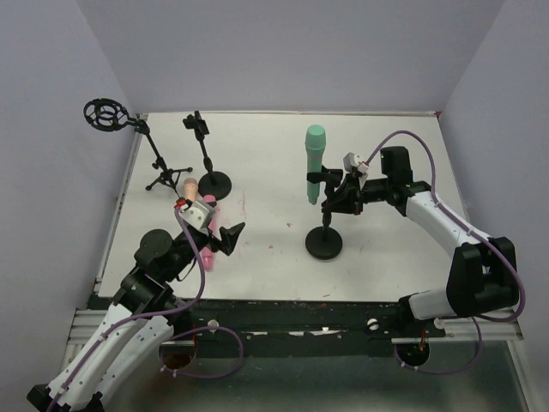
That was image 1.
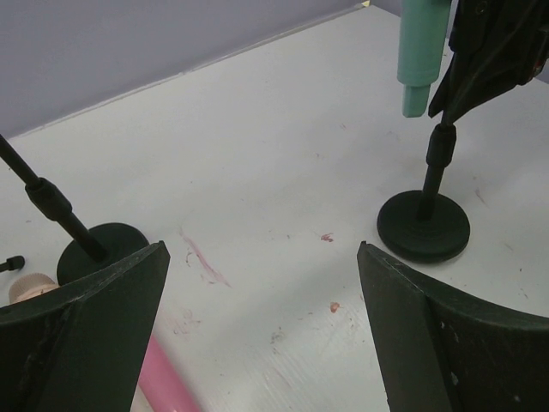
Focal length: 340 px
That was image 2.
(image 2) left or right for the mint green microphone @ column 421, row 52 Measured against the claw, the mint green microphone @ column 421, row 52 lies right.
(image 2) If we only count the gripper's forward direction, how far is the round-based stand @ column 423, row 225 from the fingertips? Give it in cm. Measured along the approach axis, the fingertips are short of the round-based stand @ column 423, row 225 by 17.6 centimetres.
